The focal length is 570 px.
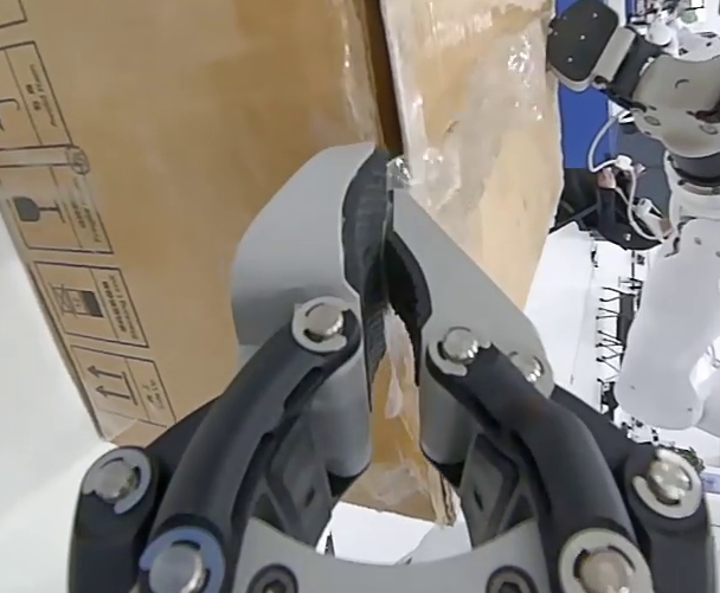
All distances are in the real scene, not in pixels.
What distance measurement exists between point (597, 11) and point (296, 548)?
388 mm

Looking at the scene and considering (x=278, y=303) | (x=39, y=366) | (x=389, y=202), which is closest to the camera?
(x=278, y=303)

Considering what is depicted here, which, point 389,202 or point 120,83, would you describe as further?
point 120,83

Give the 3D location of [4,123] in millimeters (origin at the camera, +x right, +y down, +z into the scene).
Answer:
(-119, -57, 185)

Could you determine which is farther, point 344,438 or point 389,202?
point 389,202

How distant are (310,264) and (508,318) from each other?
0.034m

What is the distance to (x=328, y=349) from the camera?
3.37 inches

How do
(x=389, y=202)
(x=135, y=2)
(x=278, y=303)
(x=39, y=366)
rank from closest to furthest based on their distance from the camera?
(x=278, y=303)
(x=389, y=202)
(x=135, y=2)
(x=39, y=366)

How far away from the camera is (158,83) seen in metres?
0.151

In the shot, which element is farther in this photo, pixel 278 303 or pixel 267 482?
pixel 278 303

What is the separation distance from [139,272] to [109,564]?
0.138 meters

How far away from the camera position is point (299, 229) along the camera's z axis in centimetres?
10.0

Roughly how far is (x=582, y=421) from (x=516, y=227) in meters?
0.207

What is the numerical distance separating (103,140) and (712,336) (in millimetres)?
529

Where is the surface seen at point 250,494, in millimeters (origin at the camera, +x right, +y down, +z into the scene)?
(-13, 23, 73)

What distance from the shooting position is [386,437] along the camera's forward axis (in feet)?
0.592

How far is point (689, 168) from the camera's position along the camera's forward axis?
0.386m

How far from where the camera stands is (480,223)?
21.8 cm

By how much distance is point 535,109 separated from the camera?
0.313 m

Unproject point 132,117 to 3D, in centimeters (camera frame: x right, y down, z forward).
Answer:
(-6.6, -5.1, 16.1)

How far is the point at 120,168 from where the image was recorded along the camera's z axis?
0.569 ft

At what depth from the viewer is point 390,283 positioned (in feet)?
0.374

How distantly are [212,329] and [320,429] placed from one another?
114 millimetres
